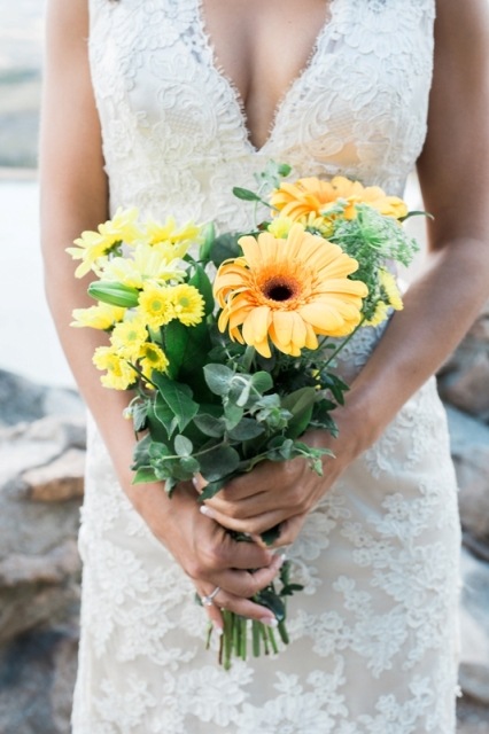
Measured from the camera, the bouquet is 92 cm away.
In the real scene, the bouquet seen at [240, 334] and pixel [447, 141] are separated by 38 cm, point to point.
Of pixel [447, 336] and pixel [280, 318], the one nearer the lens is pixel [280, 318].
The direct distance between pixel [280, 318] and pixel [447, 336] works out to 31 cm.
The z-distance from the camera to pixel [59, 78] is 119 cm.
The depth of pixel [447, 141] is 121 cm.
